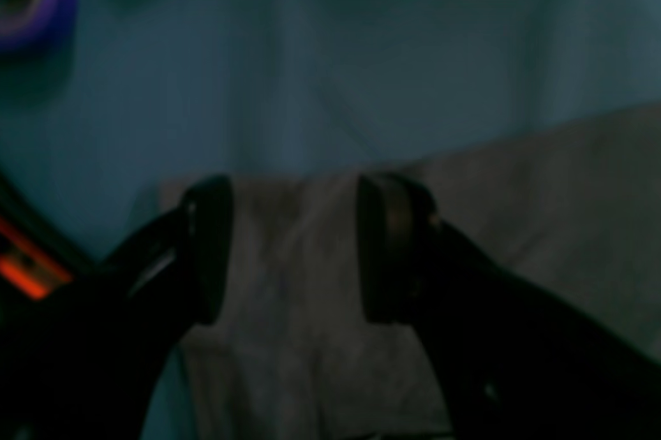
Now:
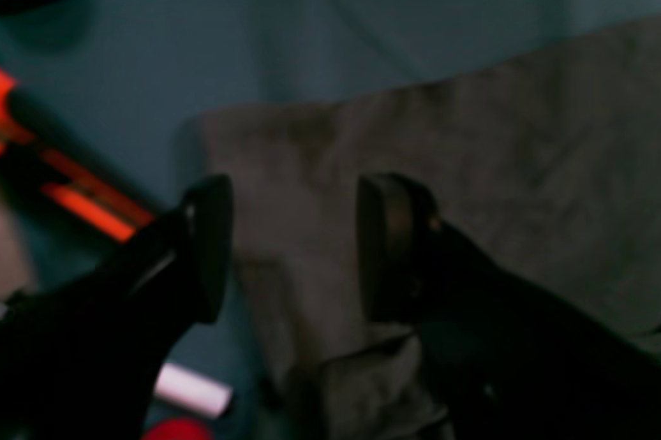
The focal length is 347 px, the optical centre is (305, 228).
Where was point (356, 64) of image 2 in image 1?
[322, 146]
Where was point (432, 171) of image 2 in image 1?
hidden
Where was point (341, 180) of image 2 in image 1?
[303, 260]
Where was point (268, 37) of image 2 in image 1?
[235, 116]
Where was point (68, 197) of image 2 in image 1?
[6, 267]
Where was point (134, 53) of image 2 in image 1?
[98, 122]
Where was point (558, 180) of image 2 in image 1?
[527, 271]
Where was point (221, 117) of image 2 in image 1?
[181, 189]
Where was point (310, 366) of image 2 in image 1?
out of view
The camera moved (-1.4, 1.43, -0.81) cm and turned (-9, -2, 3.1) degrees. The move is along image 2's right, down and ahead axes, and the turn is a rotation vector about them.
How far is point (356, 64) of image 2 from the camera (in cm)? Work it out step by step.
In image 1: (322, 146)
Lens distortion: small
Corrected for the turn = (322, 146) rotated by (9, 2, -3.1) degrees = (329, 84)
Parallax in x = 329 - 356 = -27 px
Pixels from centre = 329 - 305 = 24 px
Depth = (focal length × move right - pixels from centre × move ahead) / parallax = (347 × (-1.4) - 24 × (-0.81)) / (-27) = (-485.8 - (-19.44)) / (-27) = -466.36 / (-27) = 17.3 cm
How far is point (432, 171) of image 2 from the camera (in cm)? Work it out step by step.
In image 1: hidden, so can't triangulate
Estimated depth ≈ 19.0 cm
